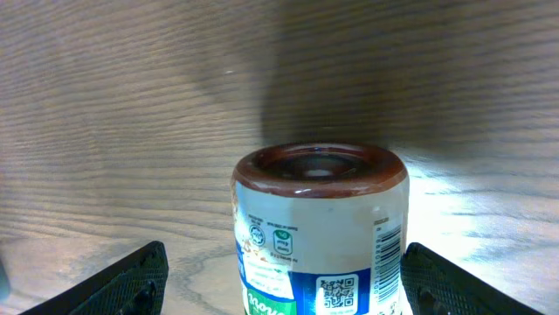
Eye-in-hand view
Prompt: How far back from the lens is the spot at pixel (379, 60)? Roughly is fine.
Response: 12 cm.

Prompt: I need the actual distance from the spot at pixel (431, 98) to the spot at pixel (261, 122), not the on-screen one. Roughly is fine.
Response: 8 cm.

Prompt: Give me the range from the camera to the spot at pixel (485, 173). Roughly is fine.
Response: 12 cm.

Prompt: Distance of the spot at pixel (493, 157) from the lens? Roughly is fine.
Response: 12 cm.

